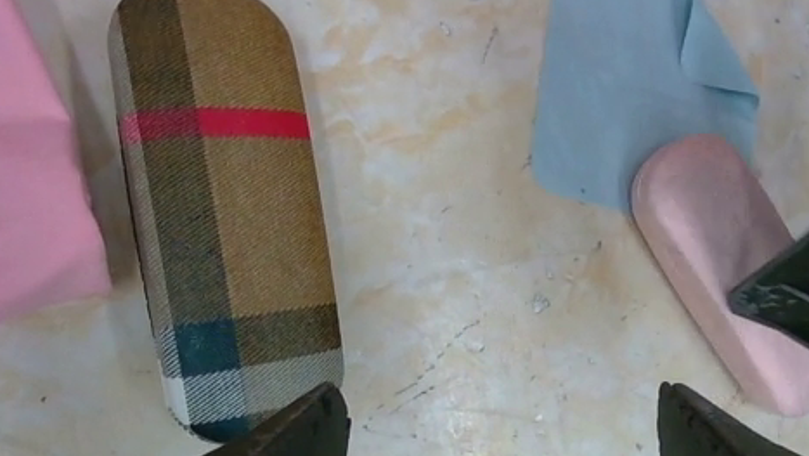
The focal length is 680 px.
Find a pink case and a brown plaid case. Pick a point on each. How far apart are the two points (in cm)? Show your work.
Pink case: pixel (711, 226), depth ~ 32.0 cm
Brown plaid case: pixel (210, 106), depth ~ 22.0 cm
Gap across the image ~ 19.6 cm
Depth gap = 32.0 - 22.0 = 10.0 cm
Distance = sqrt(gap across the image**2 + depth gap**2) = sqrt(19.6**2 + 10.0**2) = 22.0 cm
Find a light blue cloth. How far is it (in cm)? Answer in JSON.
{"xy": [641, 71], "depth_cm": 34.7}
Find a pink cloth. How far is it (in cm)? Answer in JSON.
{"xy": [18, 240], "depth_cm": 20.3}
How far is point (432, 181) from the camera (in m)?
0.294
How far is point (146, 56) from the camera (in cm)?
21.4
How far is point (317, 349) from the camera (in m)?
0.238
